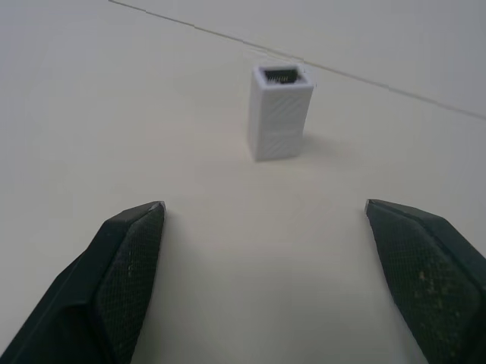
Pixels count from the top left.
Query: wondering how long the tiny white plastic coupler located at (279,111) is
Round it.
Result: 0.03 metres
